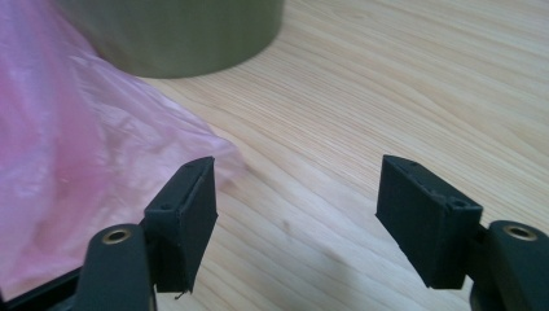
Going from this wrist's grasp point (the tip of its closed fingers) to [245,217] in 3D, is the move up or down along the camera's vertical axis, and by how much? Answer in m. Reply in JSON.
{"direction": "down", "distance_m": 0.023}

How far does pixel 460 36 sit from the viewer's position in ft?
0.766

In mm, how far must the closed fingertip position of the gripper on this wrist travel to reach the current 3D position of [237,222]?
42

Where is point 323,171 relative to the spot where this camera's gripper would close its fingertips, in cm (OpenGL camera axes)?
(1.8, -0.2, -3.9)

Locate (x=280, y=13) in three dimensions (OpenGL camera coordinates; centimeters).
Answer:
(0.5, 10.7, -21.3)

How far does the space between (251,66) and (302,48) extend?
44mm

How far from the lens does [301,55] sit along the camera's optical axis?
211 millimetres

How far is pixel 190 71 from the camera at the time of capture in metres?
0.188

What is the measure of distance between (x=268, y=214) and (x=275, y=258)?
21 millimetres

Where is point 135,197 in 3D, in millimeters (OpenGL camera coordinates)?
(-68, -21, -137)

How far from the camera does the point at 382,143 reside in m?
0.164

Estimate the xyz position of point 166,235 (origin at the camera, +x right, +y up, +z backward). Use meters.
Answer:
(-0.025, -0.018, -0.065)

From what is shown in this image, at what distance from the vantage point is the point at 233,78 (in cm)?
19.3

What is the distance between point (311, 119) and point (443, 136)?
0.080 metres

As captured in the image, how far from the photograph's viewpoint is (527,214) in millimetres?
141

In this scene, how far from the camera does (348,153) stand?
0.521 ft

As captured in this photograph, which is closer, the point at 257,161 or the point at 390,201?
the point at 390,201

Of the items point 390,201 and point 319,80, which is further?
point 319,80

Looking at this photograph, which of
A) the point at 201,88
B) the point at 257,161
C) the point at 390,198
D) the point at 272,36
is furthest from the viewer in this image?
the point at 272,36

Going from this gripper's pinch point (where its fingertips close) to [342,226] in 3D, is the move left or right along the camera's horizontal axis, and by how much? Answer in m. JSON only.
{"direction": "right", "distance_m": 0.024}

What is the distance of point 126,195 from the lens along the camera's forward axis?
0.138m

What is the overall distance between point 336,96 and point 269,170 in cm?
7.3

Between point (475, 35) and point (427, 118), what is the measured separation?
12.1 centimetres

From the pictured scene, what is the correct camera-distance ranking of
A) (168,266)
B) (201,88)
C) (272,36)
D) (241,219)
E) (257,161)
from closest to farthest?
(168,266), (241,219), (257,161), (201,88), (272,36)

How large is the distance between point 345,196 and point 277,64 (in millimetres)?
111

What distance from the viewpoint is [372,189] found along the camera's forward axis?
14.6cm

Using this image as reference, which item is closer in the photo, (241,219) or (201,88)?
(241,219)
